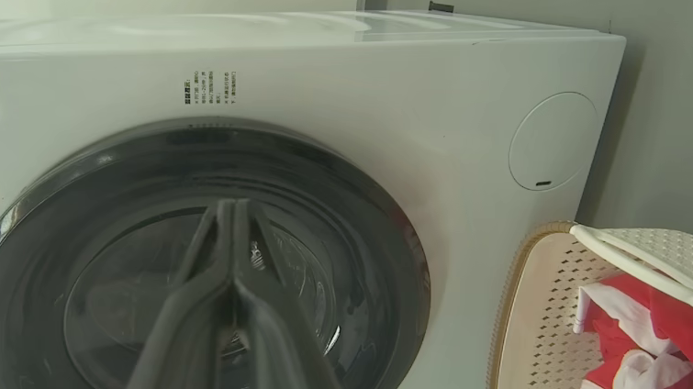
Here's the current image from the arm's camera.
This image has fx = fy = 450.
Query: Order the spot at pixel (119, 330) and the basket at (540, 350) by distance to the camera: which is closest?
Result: The spot at pixel (119, 330).
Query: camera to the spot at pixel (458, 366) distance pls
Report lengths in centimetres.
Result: 63.2 cm.
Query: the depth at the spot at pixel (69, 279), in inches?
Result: 16.1 in.
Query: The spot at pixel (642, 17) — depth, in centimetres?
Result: 52.2 cm.
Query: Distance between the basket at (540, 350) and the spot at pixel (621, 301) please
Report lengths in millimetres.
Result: 106 mm.
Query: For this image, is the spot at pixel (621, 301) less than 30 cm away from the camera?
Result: No.
